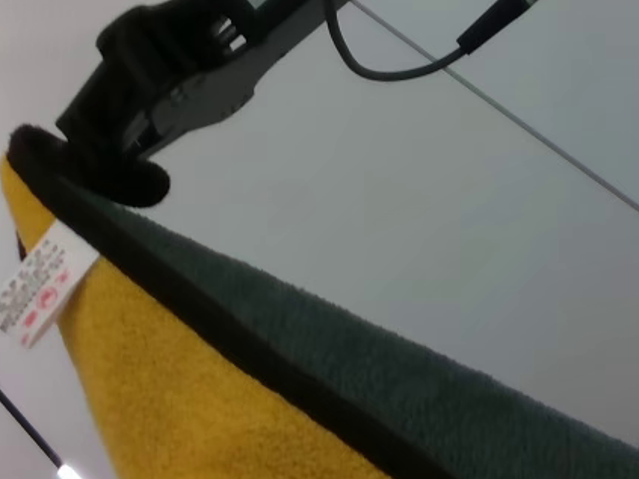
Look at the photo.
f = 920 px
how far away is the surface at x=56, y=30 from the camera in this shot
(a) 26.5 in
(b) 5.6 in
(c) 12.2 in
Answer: a
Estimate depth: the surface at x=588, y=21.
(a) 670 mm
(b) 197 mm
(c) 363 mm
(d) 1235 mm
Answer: a
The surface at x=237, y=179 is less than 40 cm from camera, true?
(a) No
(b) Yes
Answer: a
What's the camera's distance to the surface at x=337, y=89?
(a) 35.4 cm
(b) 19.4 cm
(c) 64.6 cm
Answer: c
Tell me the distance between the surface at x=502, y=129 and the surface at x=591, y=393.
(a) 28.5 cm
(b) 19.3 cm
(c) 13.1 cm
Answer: b
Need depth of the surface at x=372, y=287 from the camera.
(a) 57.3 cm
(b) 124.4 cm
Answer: a
